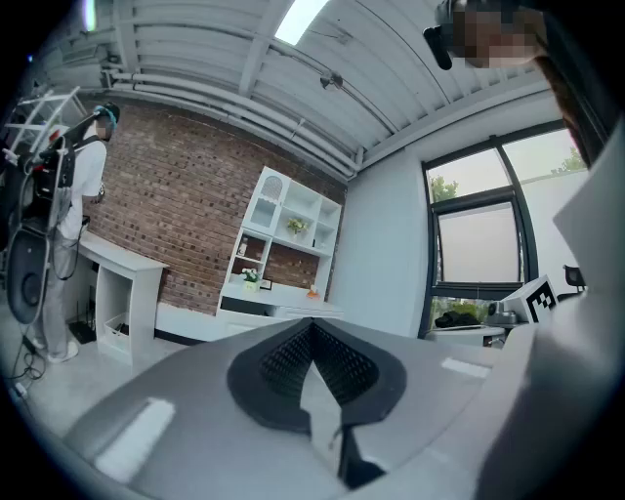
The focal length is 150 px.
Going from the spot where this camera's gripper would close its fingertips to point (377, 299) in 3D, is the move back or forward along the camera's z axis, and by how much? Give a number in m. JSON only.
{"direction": "forward", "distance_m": 1.241}

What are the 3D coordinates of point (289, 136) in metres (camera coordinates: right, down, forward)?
(-0.273, -1.346, 1.536)

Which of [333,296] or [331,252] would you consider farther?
[333,296]

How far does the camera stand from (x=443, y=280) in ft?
3.82

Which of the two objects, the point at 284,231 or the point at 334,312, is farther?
the point at 284,231

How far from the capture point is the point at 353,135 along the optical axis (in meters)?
1.74

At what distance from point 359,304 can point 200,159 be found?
7.753 feet

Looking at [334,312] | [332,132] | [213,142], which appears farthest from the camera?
[332,132]

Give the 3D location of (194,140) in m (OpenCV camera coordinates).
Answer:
(-1.344, -1.229, 1.200)

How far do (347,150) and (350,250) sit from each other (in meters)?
1.55

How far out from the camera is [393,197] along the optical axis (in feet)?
5.07

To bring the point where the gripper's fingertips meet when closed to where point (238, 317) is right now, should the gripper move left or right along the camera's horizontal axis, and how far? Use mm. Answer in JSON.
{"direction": "left", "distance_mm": 355}

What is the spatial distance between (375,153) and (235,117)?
1864mm

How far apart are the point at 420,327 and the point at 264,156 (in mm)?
2547

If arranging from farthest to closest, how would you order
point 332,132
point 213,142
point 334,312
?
point 332,132 > point 213,142 > point 334,312

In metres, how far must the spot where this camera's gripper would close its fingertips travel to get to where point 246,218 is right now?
1.28

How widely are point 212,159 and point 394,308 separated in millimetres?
2411

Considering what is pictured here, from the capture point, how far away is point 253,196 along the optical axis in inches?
49.15

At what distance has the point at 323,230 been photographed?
1827 mm

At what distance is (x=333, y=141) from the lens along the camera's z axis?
1.90 m

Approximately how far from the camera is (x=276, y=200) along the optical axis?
1362 mm

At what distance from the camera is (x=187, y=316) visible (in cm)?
110.6

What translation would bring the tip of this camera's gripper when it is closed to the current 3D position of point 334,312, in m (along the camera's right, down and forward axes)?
(0.180, 0.501, 1.058)

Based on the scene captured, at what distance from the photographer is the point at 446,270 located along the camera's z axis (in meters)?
1.17

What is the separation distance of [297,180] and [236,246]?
1219mm

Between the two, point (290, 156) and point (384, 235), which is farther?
point (290, 156)

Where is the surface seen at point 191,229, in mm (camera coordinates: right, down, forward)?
(-1183, -167, 1216)
